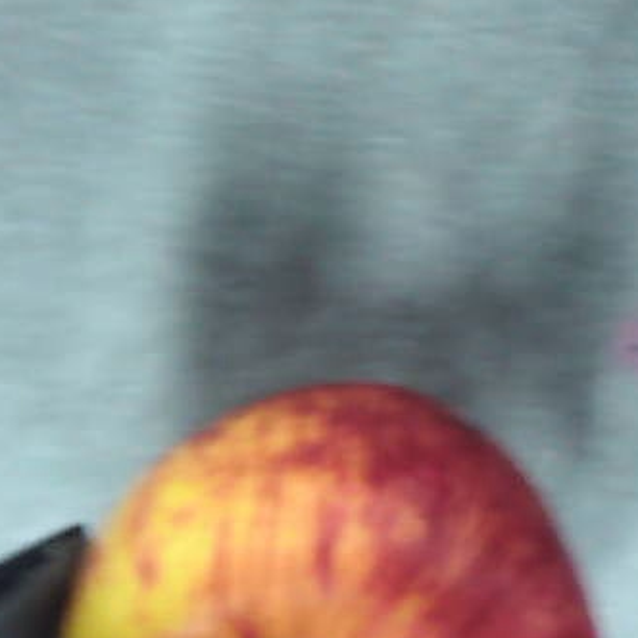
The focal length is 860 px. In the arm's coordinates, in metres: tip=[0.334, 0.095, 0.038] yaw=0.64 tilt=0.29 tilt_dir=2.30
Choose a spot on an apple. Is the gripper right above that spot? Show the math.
Apple: pixel (331, 600)
Spot straight below the gripper: (402, 549)
Offset right in the picture ≈ -0.006 m
Offset up in the picture ≈ 0.005 m, after correcting for the viewing angle (in raw pixels, the point is below the landing spot)
Picture right, in the arm's axes = (cos(yaw), sin(yaw)) = (cos(0.64), sin(0.64)) = (0.802, 0.597)
Picture up, in the arm's axes = (-sin(yaw), cos(yaw)) = (-0.597, 0.802)
Move = offset right × picture right + offset up × picture up = -0.006 × (0.802, 0.597) + 0.005 × (-0.597, 0.802) = (-0.008, 0.000) m
New position = tip + move = (0.334, 0.095) + (-0.008, 0.000) = (0.326, 0.095) m
Length of the move = √((-0.008)² + 0.000²) = 0.008 m
Lined up (within 0.02 m)? 0.008 < 0.02, so yes
